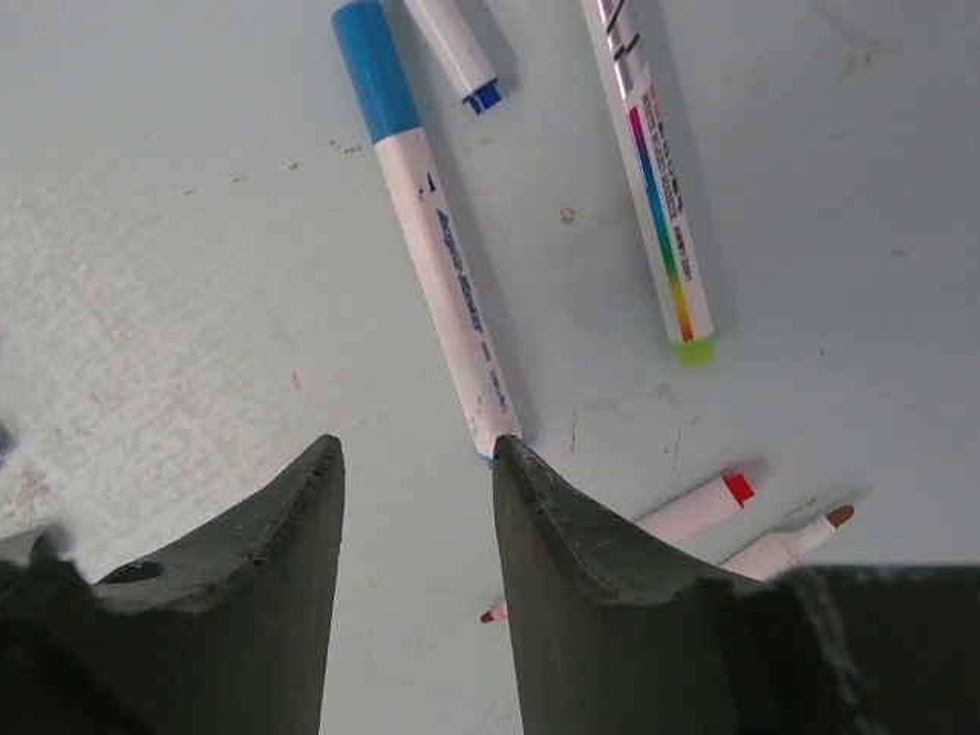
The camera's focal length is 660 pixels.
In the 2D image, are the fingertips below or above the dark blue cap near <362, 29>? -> Below
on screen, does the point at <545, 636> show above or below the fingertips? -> Below
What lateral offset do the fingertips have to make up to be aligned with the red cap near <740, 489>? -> Right 8.6 cm
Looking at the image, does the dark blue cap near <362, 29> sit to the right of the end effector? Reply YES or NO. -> NO
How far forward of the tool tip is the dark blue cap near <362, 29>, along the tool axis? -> 7.2 cm
